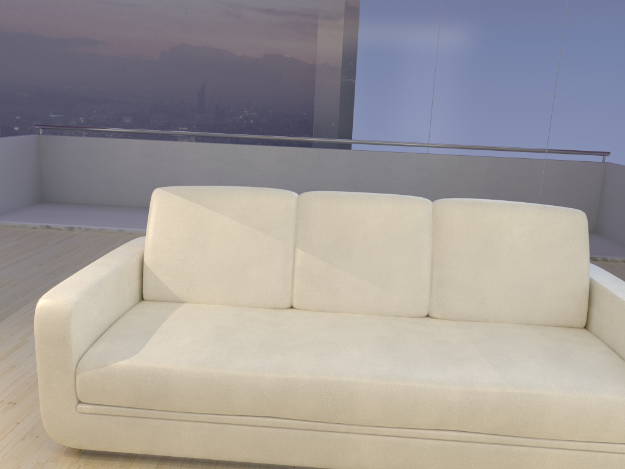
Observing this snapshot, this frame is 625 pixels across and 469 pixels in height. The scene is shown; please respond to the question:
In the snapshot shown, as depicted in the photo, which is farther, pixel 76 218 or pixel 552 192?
pixel 76 218

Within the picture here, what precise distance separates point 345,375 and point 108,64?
325 inches

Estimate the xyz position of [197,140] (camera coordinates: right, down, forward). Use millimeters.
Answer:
(-2076, -1690, 9765)

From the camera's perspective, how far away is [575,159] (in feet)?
15.1

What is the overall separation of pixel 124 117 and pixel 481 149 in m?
6.36

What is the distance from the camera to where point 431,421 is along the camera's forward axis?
174 centimetres

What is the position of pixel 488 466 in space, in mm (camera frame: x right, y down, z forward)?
(575, 758, 1766)

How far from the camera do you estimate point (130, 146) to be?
5.92 m

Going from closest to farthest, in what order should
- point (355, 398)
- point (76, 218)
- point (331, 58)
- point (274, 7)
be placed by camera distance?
point (355, 398) → point (331, 58) → point (76, 218) → point (274, 7)

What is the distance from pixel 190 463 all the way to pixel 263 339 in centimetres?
48

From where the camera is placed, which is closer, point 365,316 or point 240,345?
point 240,345

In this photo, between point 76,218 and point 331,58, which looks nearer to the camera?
point 331,58

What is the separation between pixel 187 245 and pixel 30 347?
1.07 metres

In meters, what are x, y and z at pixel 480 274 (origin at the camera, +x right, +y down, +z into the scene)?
(0.69, 0.16, 2.21)

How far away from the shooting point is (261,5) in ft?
32.6

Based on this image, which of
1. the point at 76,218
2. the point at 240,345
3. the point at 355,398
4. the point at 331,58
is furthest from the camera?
the point at 76,218

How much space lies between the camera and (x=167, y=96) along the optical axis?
9.27m

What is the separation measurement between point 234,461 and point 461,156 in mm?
3510

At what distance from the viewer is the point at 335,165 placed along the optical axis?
4.73m

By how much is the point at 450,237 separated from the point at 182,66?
8.14 m

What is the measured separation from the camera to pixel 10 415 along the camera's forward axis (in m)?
2.08

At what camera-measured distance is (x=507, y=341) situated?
6.64 feet

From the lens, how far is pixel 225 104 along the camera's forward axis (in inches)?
391
